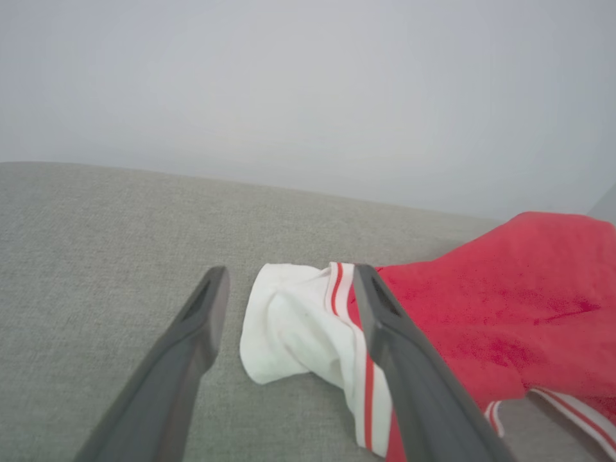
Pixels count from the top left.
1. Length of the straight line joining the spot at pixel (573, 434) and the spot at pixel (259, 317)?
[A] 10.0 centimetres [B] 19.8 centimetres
B
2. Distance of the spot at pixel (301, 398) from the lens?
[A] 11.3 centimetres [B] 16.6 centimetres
B
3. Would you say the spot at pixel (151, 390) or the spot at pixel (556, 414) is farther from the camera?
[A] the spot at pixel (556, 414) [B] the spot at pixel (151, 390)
A
